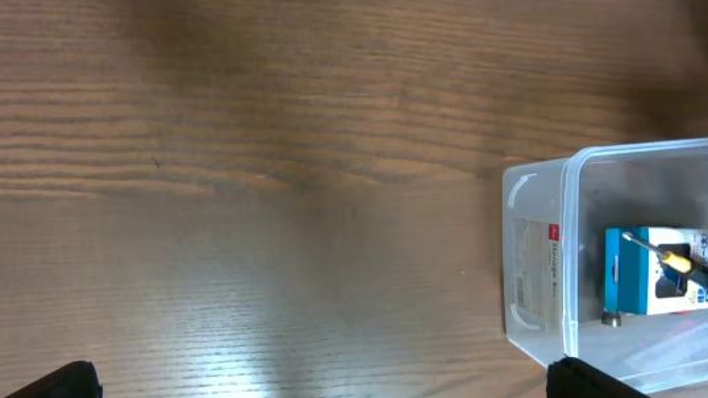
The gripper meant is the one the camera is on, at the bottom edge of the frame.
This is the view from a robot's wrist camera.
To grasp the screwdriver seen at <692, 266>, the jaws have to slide right.
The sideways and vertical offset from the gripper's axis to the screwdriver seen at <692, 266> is 0.31 meters right and 0.12 meters down.
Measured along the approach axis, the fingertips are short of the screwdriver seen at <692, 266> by 0.26 meters.
